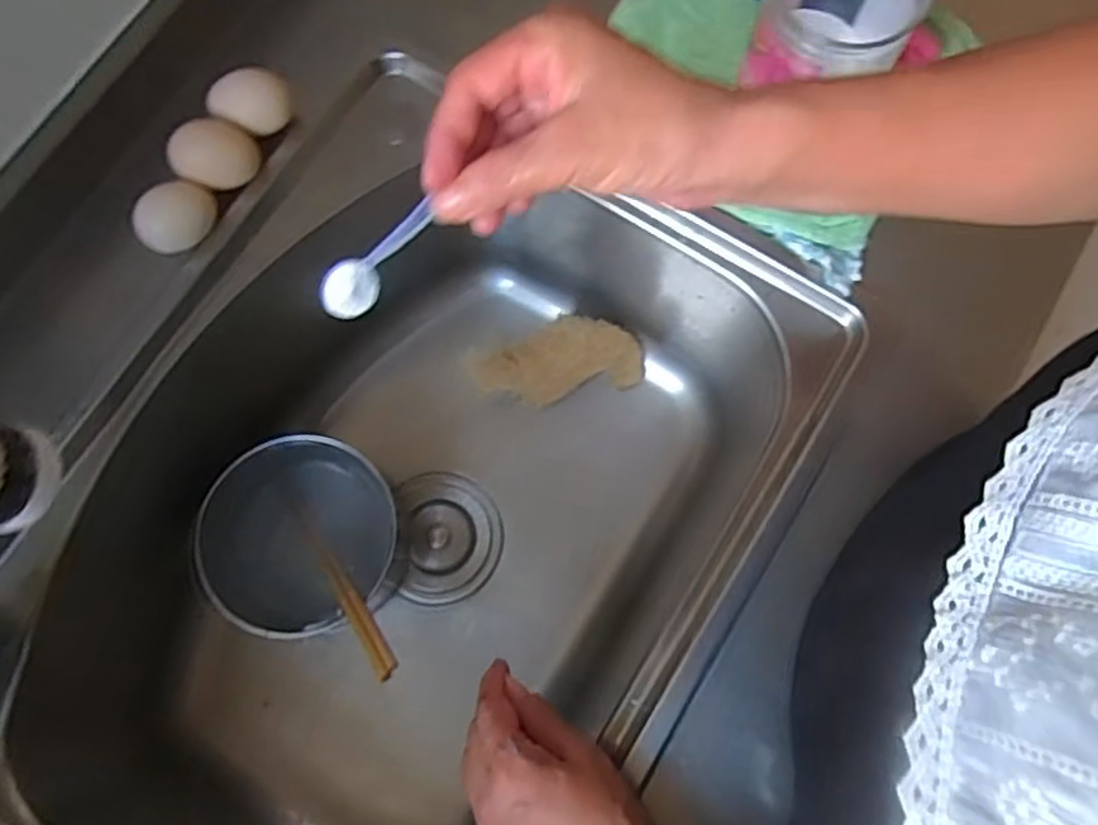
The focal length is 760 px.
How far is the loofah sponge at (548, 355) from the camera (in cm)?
65.1
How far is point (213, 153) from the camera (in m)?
0.48
